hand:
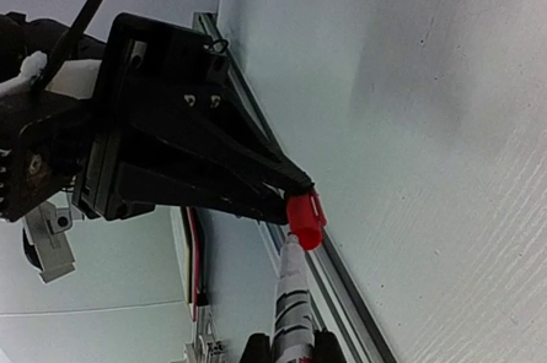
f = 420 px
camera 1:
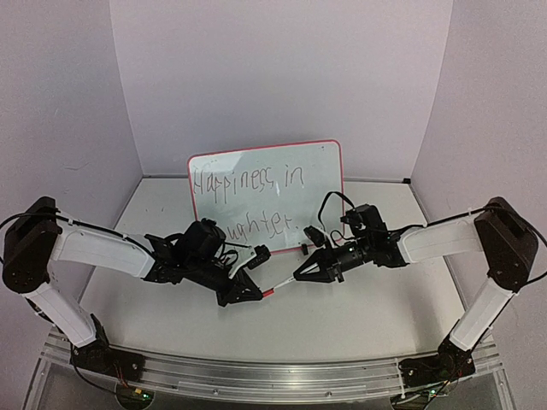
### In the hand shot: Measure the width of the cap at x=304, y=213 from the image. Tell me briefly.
The real-world width of the cap at x=304, y=213 is close to 14 mm.

